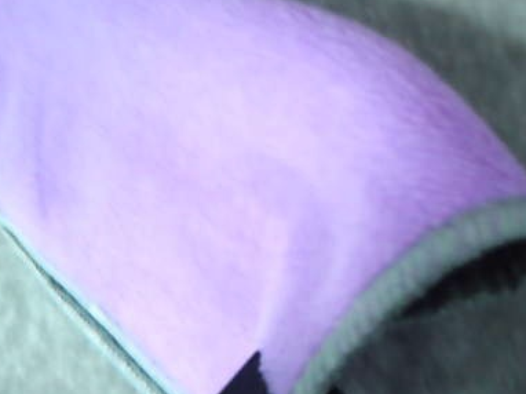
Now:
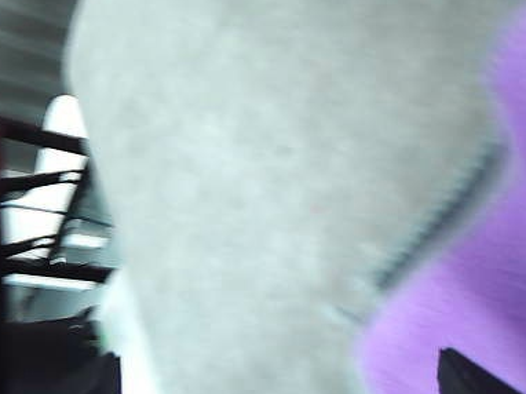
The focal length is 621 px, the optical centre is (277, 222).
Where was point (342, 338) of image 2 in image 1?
out of view
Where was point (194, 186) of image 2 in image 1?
out of view
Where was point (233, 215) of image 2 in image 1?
out of view
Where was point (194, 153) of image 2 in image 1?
out of view
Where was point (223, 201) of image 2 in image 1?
out of view
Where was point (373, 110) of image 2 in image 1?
out of view
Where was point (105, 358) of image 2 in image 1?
on the gripper
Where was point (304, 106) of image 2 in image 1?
out of view
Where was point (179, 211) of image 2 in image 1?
out of view
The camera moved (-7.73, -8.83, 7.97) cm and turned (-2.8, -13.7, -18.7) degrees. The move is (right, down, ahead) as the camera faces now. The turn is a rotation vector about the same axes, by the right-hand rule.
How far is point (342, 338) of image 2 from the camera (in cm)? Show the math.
Match in image 1: out of view, so can't triangulate
Depth by eye ≈ 22.6 cm
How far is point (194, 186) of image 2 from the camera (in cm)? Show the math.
Match in image 1: out of view, so can't triangulate
Depth by eye ≈ 35.4 cm
